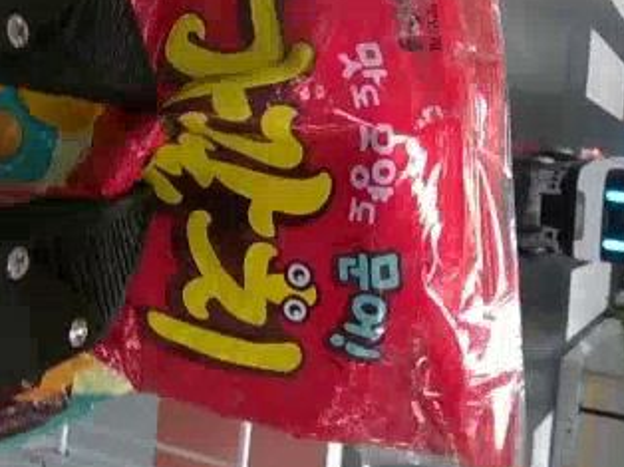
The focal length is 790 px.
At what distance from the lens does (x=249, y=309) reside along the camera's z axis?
15.9cm

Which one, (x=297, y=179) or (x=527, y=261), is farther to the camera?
(x=527, y=261)

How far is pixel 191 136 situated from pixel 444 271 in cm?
5.4

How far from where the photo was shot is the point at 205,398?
173 mm

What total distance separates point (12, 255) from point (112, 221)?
2.3 cm

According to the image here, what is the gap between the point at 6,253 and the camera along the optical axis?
13.1 cm

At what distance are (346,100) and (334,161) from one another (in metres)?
0.01

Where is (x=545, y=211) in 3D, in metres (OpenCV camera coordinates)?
(1.234, -0.112, 4.050)

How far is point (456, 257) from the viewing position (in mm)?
150

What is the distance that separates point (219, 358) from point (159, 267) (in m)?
0.02

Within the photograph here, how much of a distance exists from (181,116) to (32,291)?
0.04 metres

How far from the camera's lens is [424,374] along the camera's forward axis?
0.494 feet

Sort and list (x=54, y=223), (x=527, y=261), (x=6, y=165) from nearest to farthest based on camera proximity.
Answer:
(x=54, y=223), (x=6, y=165), (x=527, y=261)

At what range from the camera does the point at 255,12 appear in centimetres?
14.7

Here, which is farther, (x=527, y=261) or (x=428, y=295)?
(x=527, y=261)

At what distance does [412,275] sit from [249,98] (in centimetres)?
4.4

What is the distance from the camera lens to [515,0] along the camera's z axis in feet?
13.00

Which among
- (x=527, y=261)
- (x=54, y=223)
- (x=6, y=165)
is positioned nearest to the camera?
(x=54, y=223)

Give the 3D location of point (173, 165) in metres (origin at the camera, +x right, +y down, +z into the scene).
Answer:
(-0.026, -0.013, 0.157)

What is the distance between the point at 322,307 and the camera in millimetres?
152

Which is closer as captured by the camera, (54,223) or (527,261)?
(54,223)

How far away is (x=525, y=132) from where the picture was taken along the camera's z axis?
4.27 m

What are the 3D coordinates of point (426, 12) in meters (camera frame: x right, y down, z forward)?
(0.022, -0.042, 0.144)
